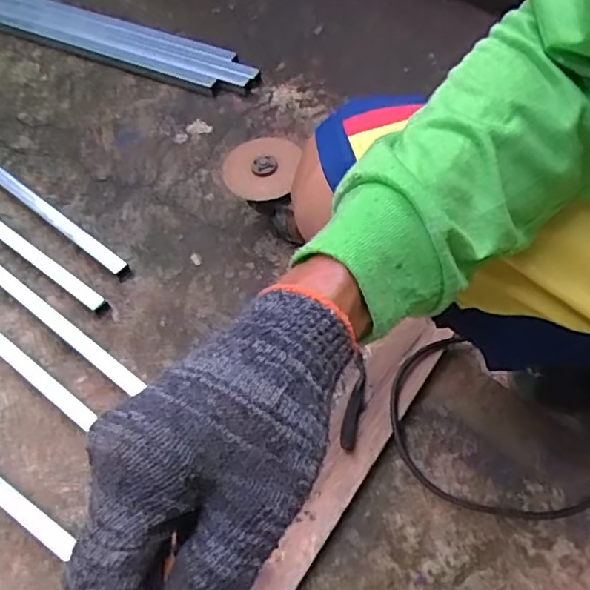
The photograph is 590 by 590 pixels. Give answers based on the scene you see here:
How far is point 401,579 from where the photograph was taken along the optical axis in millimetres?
520

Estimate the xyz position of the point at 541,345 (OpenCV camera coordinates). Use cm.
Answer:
(17.7, 3.6, 42.3)

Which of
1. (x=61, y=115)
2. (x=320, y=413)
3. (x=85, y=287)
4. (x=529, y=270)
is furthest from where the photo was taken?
(x=61, y=115)

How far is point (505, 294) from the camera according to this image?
36.7cm

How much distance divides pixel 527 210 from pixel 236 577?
0.226 meters

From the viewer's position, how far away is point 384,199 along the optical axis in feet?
0.852

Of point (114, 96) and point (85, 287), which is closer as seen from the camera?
point (85, 287)

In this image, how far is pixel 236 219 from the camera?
747mm

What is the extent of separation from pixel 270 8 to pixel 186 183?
0.454 metres

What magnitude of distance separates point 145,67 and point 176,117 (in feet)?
0.380

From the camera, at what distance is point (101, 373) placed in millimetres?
637

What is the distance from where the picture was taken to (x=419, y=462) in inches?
22.67

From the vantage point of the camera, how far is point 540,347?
1.391 ft

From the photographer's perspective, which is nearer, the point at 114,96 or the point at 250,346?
the point at 250,346

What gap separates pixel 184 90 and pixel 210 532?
78.4 cm

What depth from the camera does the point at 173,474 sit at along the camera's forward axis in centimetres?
19.2

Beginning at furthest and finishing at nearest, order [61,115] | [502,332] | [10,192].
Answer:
[61,115]
[10,192]
[502,332]

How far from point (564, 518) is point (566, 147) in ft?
1.281

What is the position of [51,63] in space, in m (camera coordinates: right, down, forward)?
(-0.382, -0.362, 0.929)

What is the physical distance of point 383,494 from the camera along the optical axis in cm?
56.1

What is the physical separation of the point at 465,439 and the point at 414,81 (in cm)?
58.8

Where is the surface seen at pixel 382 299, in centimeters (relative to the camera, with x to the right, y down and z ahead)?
(3.8, 0.2, 25.6)

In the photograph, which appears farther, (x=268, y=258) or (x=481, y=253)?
(x=268, y=258)
